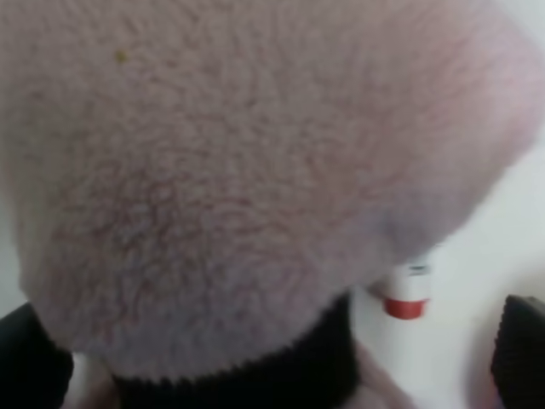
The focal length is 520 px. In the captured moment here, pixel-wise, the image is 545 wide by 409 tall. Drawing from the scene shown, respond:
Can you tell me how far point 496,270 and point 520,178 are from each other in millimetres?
29

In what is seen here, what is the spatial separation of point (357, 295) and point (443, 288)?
1.08 inches

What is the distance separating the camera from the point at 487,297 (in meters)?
0.16

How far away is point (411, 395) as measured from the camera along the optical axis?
165 millimetres

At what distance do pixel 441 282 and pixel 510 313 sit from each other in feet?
0.15

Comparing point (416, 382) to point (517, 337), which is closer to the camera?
point (517, 337)

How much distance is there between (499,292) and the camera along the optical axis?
164 mm

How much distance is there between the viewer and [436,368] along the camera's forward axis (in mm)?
165

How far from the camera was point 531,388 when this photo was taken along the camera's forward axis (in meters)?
0.11

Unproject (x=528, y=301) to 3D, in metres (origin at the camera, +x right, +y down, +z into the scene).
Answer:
(0.056, 0.021, 0.116)

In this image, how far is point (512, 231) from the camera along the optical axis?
16.1 centimetres

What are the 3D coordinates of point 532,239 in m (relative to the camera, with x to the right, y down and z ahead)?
(0.080, 0.011, 0.163)

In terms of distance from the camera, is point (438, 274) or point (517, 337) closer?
point (517, 337)

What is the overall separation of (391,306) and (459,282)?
2.3cm

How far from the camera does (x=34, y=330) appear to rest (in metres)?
0.10

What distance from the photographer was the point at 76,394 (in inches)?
5.81

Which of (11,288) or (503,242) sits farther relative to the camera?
(503,242)
